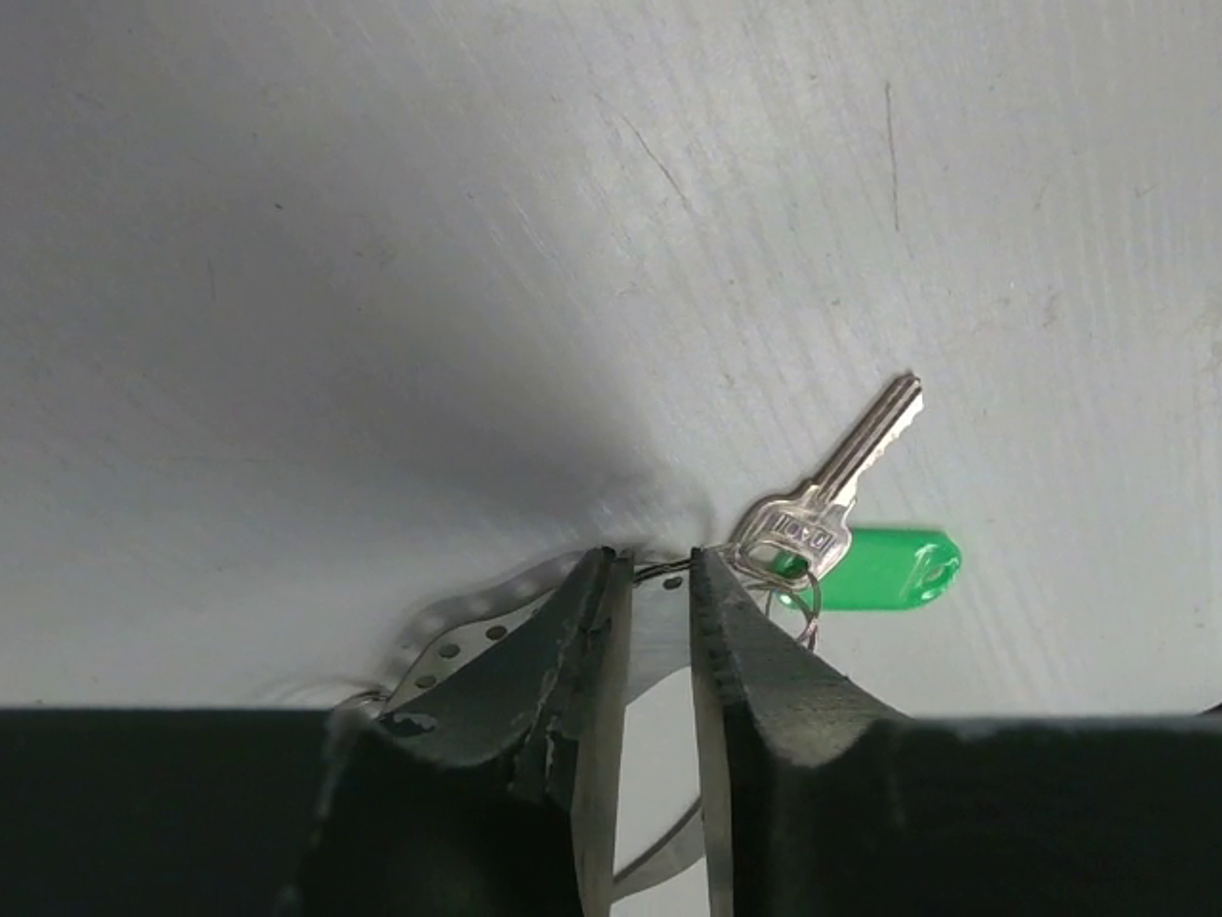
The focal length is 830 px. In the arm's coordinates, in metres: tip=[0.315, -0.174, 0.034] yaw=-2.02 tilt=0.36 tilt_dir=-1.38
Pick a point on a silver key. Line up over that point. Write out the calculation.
Silver key: at (793, 535)
Going straight down, the gripper lands at: (637, 515)
Gap right in the picture ≈ 0.032 m
Gap up in the picture ≈ -0.011 m
Picture right, in the arm's axes = (cos(yaw), sin(yaw)) = (cos(-2.02), sin(-2.02)) = (-0.434, -0.901)
Picture up, in the arm's axes = (-sin(yaw), cos(yaw)) = (0.901, -0.434)
Move = gap right · picture right + gap up · picture up = 0.032 · (-0.434, -0.901) + (-0.011) · (0.901, -0.434) = (-0.024, -0.024) m
New position = tip + move = (0.315, -0.174) + (-0.024, -0.024) = (0.291, -0.198) m
Length of the move = √((-0.024)² + (-0.024)²) = 0.034 m
Lined up to begin with (within 0.02 m)? 0.034 ≥ 0.02, so no
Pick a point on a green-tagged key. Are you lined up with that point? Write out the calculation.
Green-tagged key: at (894, 574)
Going straight down, the gripper lands at: (637, 515)
Gap right in the picture ≈ 0.059 m
Gap up in the picture ≈ -0.031 m
Picture right, in the arm's axes = (cos(yaw), sin(yaw)) = (cos(-2.02), sin(-2.02)) = (-0.434, -0.901)
Picture up, in the arm's axes = (-sin(yaw), cos(yaw)) = (0.901, -0.434)
Move = gap right · picture right + gap up · picture up = 0.059 · (-0.434, -0.901) + (-0.031) · (0.901, -0.434) = (-0.054, -0.040) m
New position = tip + move = (0.315, -0.174) + (-0.054, -0.040) = (0.261, -0.214) m
Length of the move = √((-0.054)² + (-0.040)²) = 0.067 m
Lined up (within 0.02 m)? 0.067 ≥ 0.02, so no
